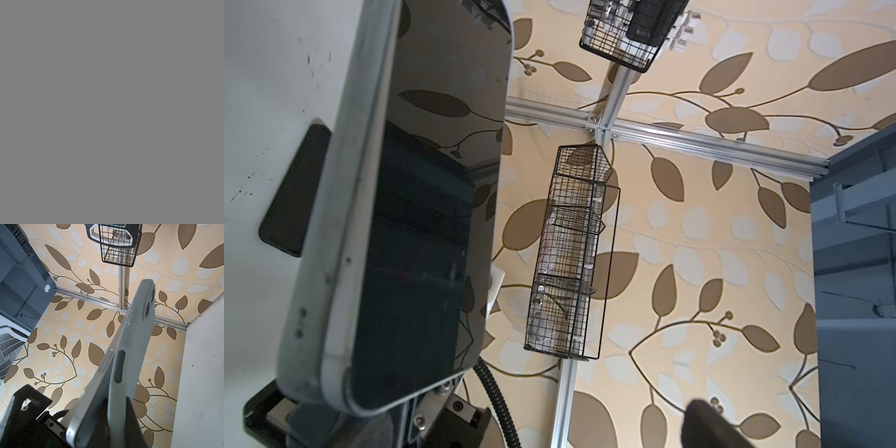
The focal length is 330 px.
what correction lines the end effector up with the pale grey-green phone case located at 358,141? horizontal and vertical
Answer: 4.0 centimeters to the left and 7.1 centimeters up
how far forward must the claw go to be level with the pale grey-green phone case located at 358,141
Answer: 1.6 centimeters
